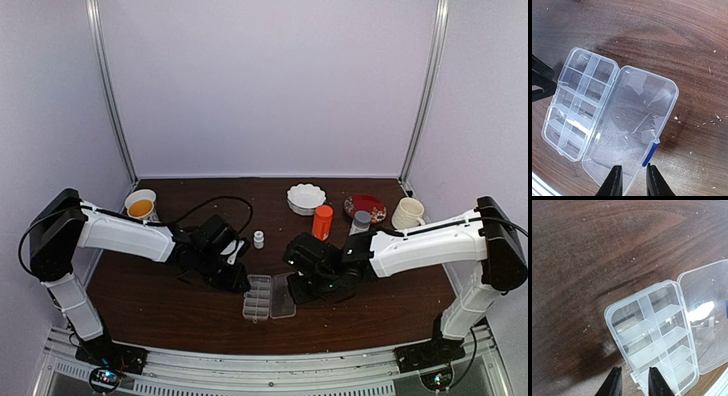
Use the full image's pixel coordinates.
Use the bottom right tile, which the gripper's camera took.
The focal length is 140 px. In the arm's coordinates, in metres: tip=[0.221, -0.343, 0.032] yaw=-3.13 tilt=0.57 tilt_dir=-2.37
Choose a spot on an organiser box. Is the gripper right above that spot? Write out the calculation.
Organiser box: pixel (655, 330)
Going straight down, the gripper lands at: (626, 363)
Gap right in the image ≈ 0.026 m
Gap up in the image ≈ 0.028 m
Image right, in the arm's axes = (cos(yaw), sin(yaw)) = (cos(-3.13), sin(-3.13)) = (-1.000, -0.012)
Image up, in the arm's axes = (-sin(yaw), cos(yaw)) = (0.012, -1.000)
Move = gap right * image right + gap up * image up = 0.026 * (-1.000, -0.012) + 0.028 * (0.012, -1.000) = (-0.026, -0.028) m
Target = tip + move = (0.221, -0.343) + (-0.026, -0.028) = (0.195, -0.371) m
Length of the move = sqrt((-0.026)^2 + (-0.028)^2) = 0.038 m
Lined up (within 0.02 m)? 0.038 >= 0.02, so no
